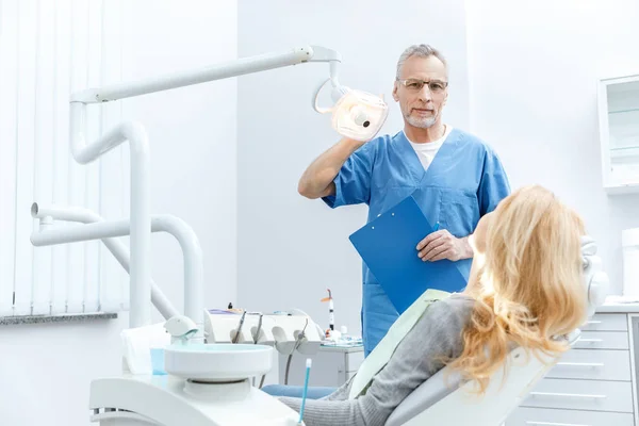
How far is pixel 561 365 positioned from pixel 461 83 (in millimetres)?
1494

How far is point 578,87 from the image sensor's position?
3479mm

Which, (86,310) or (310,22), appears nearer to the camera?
(86,310)

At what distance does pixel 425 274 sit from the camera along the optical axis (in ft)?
5.85

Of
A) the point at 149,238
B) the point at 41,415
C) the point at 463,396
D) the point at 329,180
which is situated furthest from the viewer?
the point at 41,415

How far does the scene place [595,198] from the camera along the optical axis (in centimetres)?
339

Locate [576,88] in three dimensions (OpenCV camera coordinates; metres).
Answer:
(1.27, -0.61, 3.48)

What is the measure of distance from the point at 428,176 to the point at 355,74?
186 cm

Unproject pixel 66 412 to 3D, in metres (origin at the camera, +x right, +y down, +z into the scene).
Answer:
(-1.07, 0.85, 3.00)

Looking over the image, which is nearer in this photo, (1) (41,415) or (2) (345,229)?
(1) (41,415)

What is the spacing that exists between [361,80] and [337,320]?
4.13ft

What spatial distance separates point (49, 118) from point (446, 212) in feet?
5.98

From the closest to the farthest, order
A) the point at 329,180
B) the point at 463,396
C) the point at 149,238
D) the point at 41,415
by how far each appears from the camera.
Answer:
the point at 463,396
the point at 149,238
the point at 329,180
the point at 41,415

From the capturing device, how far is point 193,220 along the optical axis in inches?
149

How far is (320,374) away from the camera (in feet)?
9.52

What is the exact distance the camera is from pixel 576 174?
11.3 ft

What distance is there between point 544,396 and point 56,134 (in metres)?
2.33

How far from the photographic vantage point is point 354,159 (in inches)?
82.0

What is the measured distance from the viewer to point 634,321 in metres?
2.83

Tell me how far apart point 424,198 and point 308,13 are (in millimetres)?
2232

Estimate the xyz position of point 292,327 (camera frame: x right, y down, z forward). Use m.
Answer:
(-0.07, 0.30, 1.86)

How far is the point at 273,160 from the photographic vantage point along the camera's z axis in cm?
396

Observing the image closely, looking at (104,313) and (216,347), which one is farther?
(104,313)
